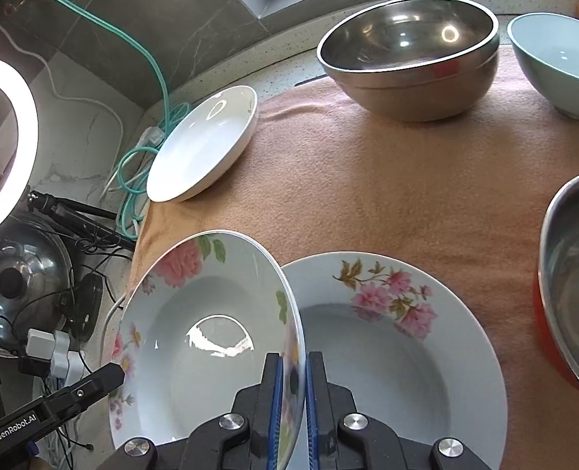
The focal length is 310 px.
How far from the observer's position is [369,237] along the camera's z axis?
0.672 feet

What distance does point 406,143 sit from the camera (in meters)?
0.220

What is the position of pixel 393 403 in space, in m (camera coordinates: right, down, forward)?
(0.058, 0.091, 0.144)

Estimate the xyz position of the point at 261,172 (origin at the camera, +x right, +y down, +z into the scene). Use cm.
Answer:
(-2.7, -6.2, 29.5)

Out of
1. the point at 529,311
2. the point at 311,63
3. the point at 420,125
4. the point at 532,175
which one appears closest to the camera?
the point at 529,311

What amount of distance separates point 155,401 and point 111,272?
1.222 feet

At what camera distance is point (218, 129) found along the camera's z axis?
382mm

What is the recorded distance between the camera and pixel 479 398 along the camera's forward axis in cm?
10.9

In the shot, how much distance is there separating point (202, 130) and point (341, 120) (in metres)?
0.211

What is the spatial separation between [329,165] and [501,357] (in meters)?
0.192

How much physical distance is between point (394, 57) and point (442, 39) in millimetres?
48

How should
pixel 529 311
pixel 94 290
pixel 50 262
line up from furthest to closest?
1. pixel 50 262
2. pixel 94 290
3. pixel 529 311

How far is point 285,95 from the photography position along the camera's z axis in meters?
0.339

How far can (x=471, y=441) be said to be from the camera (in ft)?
0.333

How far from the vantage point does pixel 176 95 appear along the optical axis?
1.847 feet

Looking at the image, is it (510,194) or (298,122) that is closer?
(510,194)

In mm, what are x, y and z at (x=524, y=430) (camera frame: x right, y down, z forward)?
(126, 97, 102)

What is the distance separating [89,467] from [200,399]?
1.392ft

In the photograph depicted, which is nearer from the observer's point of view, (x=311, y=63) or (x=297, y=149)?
(x=297, y=149)

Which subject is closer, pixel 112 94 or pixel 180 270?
pixel 180 270

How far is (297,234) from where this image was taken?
0.239 m

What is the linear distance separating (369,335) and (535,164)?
165 millimetres

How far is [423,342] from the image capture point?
0.463 ft
